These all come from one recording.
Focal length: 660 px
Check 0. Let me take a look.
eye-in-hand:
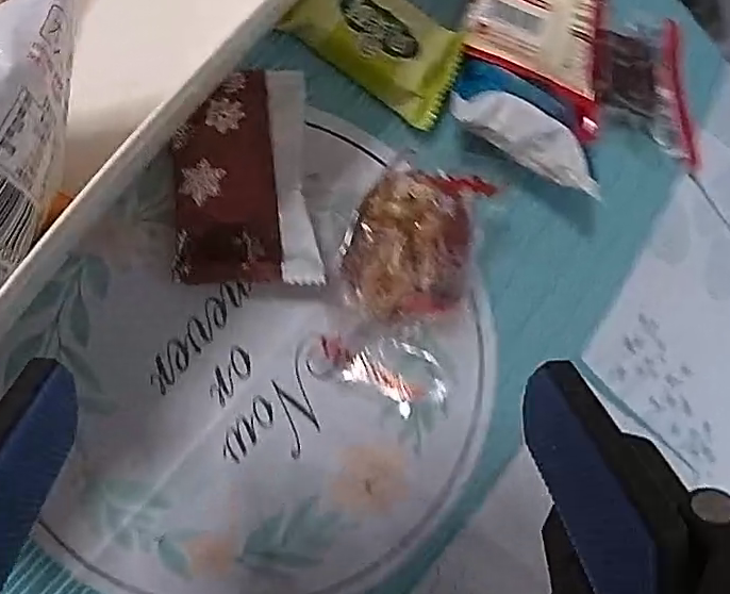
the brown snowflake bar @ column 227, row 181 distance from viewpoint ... 9 in
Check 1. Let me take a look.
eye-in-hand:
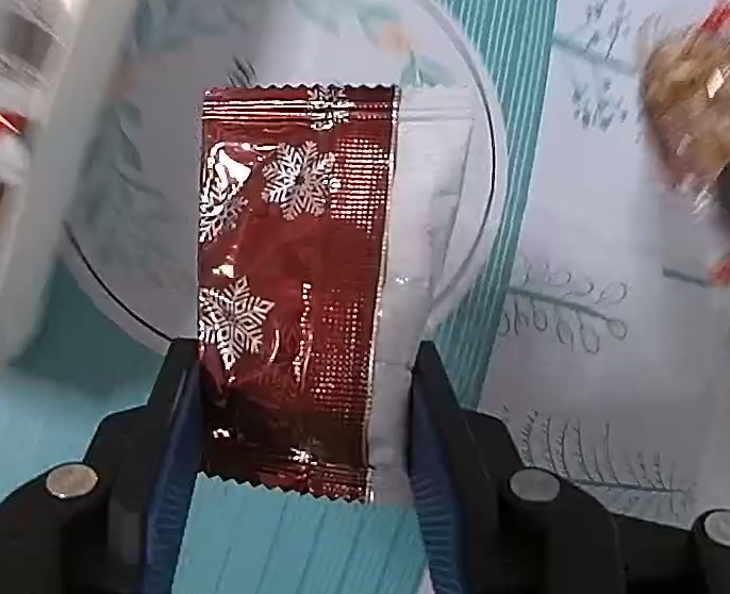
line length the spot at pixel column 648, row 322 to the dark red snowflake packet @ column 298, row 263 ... 9 in
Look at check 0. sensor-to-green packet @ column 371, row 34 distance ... 9 in
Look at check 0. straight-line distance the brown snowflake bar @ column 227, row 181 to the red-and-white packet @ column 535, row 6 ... 6 in
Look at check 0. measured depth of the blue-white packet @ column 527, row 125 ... 10 in
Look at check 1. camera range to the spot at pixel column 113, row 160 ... 9 in
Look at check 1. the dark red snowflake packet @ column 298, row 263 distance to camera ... 5 in
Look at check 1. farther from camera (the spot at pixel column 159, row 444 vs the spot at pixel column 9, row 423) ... the spot at pixel column 9, row 423
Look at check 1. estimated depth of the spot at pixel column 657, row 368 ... 12 in
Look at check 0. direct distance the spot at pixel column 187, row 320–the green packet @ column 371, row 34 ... 5 in
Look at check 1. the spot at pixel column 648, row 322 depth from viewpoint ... 12 in
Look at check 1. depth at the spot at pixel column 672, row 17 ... 12 in
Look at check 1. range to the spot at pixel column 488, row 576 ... 3 in
